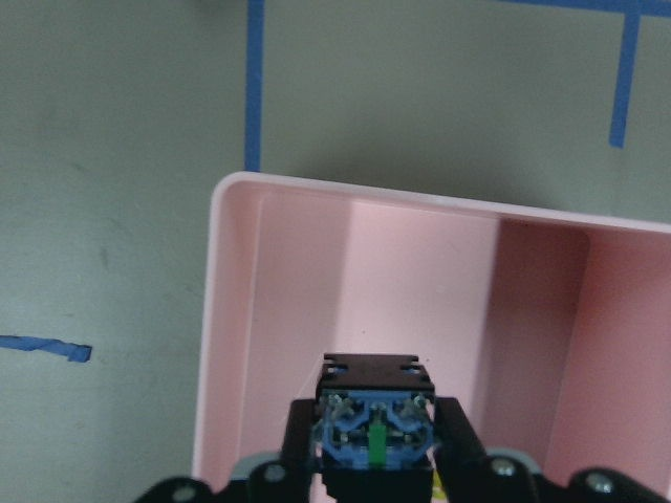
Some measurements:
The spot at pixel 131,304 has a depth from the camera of 12.5 inches.
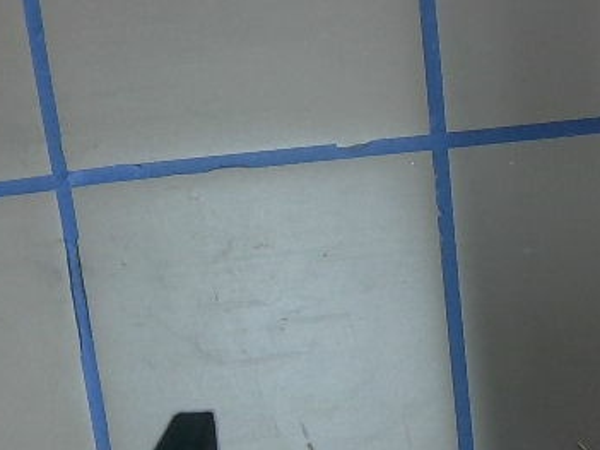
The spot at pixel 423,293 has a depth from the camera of 19.4 inches.
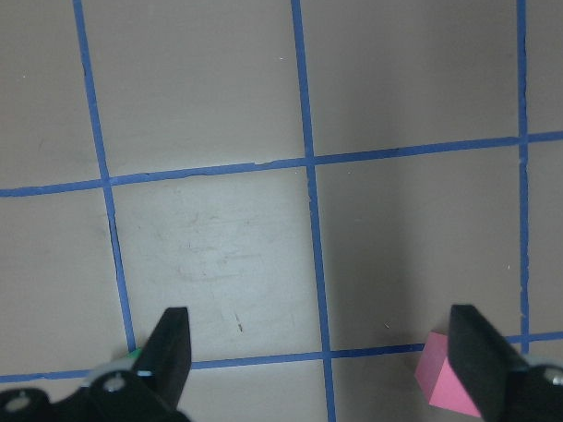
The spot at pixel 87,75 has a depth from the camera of 19.1 inches.
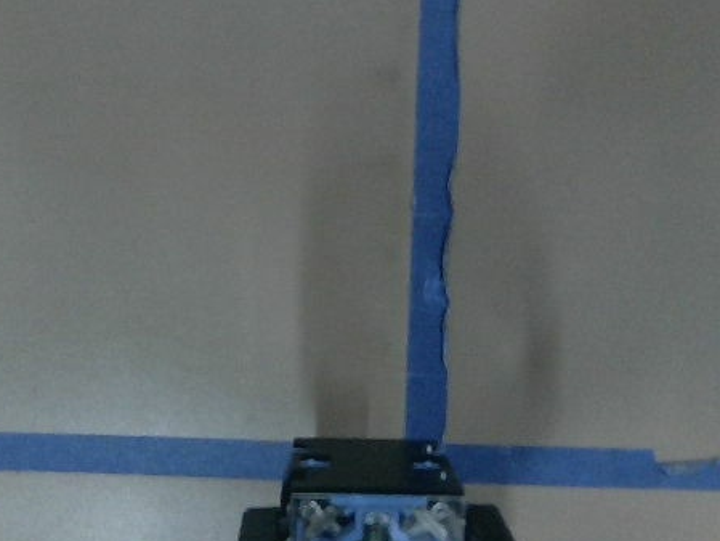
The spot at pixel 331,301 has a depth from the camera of 6.9 inches.
